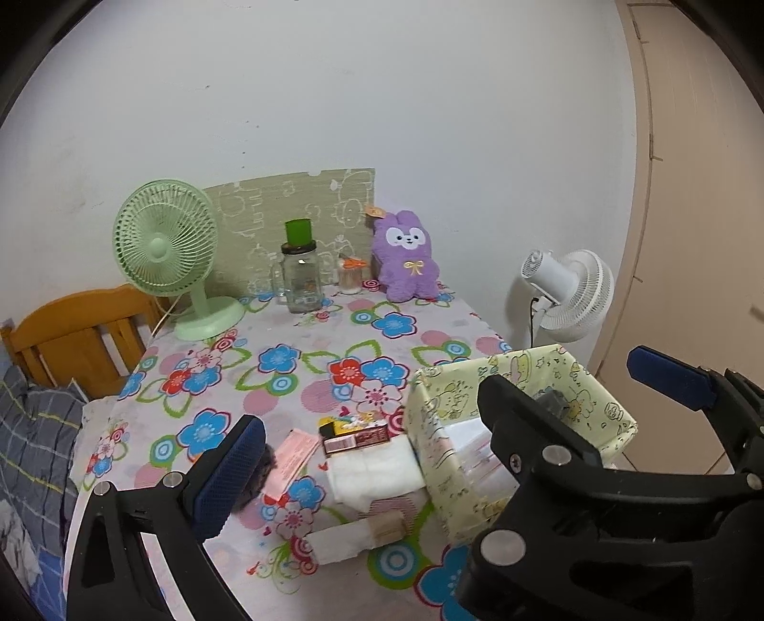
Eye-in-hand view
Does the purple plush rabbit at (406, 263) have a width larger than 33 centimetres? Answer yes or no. no
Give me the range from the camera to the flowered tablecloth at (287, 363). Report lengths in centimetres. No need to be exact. approx. 45 centimetres
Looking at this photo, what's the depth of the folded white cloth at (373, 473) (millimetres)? approx. 260 millimetres
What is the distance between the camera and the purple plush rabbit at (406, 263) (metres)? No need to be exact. approx. 0.61 metres
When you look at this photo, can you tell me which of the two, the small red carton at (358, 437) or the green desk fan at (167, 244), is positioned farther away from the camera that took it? the green desk fan
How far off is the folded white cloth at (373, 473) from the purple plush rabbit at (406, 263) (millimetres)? approx. 452 millimetres
